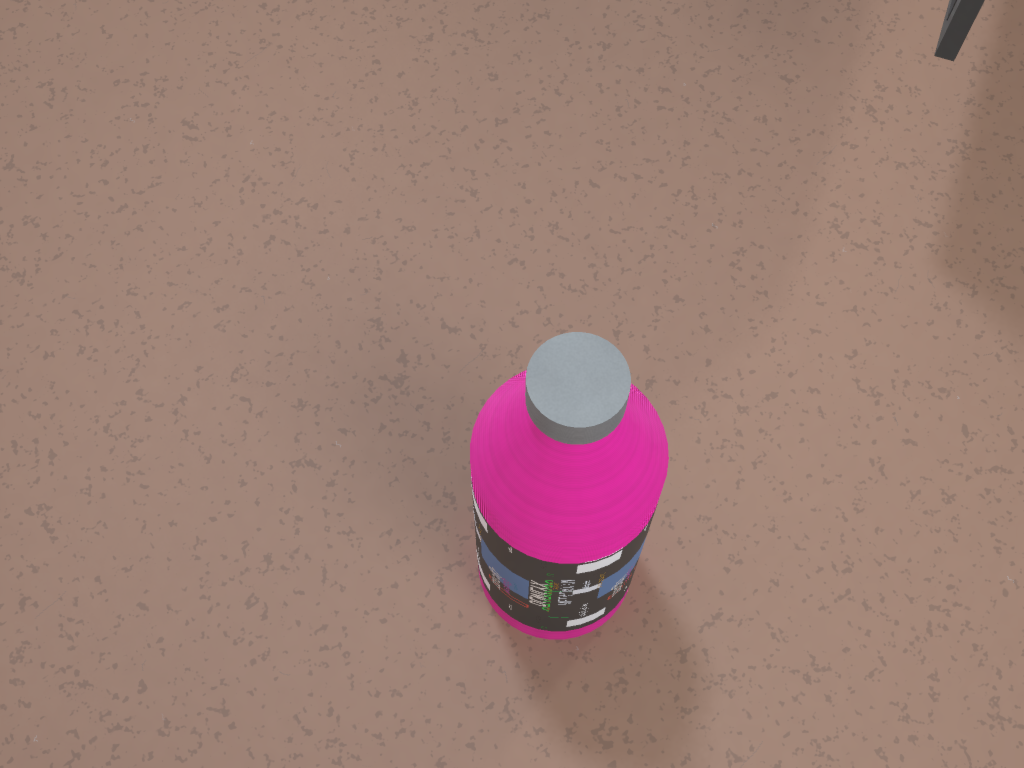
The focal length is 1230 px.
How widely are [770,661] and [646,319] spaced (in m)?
0.163

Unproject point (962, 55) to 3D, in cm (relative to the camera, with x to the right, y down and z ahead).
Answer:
(23.1, -16.9, 63.2)

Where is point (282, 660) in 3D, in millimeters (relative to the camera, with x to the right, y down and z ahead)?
(-94, 113, 502)

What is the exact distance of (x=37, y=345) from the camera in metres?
0.561

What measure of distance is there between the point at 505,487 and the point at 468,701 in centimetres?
14.7

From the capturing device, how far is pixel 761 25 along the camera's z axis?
2.097ft

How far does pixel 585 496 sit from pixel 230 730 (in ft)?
0.674

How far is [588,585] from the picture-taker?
43.3 centimetres

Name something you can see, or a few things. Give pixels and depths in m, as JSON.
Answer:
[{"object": "bottle", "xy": [565, 487], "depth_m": 0.373}]

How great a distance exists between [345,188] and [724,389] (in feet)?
0.676

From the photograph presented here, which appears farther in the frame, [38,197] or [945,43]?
[38,197]

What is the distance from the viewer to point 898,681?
49.9 centimetres

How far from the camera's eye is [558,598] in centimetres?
44.5

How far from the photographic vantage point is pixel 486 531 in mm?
422

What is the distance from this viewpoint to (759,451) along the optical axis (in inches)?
21.29

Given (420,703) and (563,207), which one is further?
(563,207)

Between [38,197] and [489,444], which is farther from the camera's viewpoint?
[38,197]

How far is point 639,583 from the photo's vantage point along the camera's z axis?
516 mm
